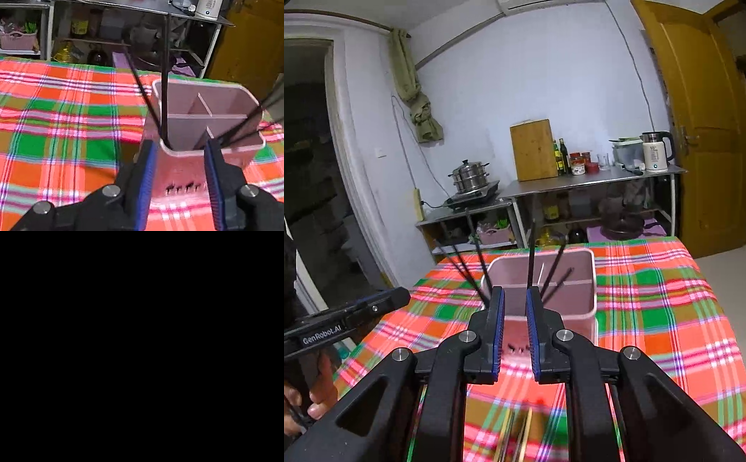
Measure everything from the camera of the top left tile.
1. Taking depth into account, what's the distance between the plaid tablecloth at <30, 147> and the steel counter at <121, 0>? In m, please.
Around 1.121 m
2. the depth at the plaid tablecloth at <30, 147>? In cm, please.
Around 32.7 cm
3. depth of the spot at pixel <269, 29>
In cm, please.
Around 152.9 cm
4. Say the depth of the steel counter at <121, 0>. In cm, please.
Around 120.6 cm
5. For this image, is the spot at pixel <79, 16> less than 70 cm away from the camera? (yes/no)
No
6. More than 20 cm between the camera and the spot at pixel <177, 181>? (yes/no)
Yes
